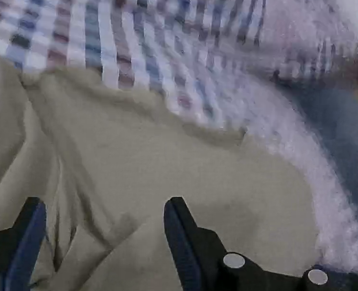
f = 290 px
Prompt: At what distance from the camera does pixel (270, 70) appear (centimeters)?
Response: 82.0 cm.

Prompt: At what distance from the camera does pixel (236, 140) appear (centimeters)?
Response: 42.3 cm.

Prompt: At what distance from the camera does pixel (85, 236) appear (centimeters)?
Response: 18.9 cm.

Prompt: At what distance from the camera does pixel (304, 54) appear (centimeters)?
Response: 81.0 cm.

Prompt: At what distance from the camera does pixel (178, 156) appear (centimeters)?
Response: 34.9 cm.

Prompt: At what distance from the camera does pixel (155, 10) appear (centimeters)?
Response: 57.6 cm.

